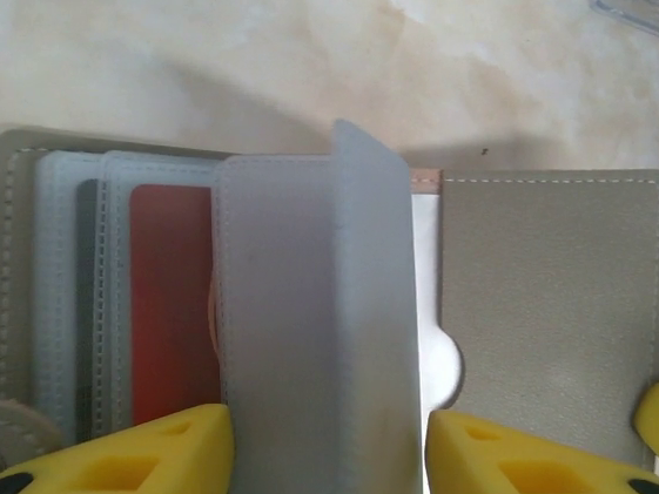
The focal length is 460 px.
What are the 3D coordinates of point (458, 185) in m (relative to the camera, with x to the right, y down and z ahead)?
(0.032, -0.015, 0.117)

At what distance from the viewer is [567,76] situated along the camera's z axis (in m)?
0.162

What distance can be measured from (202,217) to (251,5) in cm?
5.5

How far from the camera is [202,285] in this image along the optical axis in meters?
0.104

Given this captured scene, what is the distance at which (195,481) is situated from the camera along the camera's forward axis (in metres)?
0.070

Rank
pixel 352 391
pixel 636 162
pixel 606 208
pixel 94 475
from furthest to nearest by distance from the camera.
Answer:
1. pixel 636 162
2. pixel 606 208
3. pixel 352 391
4. pixel 94 475

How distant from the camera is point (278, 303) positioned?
96 millimetres

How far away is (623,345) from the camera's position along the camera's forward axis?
0.118 metres

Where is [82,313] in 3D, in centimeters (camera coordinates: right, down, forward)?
(-5.0, 1.4, 9.2)

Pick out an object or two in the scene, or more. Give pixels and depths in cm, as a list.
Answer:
- white card (428, 282): 11.7 cm
- red credit card (169, 306): 9.9 cm

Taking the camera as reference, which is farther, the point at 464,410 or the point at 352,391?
the point at 464,410

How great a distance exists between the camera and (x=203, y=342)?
0.334 feet

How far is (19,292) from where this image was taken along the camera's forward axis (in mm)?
90

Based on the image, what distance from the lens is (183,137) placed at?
0.106 m

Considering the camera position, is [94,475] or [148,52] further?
[148,52]

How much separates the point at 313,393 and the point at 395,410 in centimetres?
2.0

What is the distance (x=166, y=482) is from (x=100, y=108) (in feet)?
0.253
